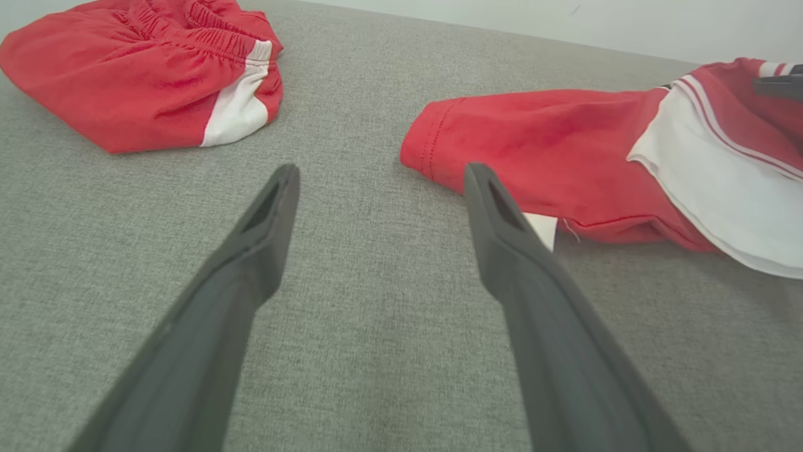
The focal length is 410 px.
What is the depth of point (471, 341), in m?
0.178
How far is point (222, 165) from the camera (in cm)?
23.1
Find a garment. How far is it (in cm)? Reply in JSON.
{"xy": [149, 65], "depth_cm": 22.8}
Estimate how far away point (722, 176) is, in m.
0.225
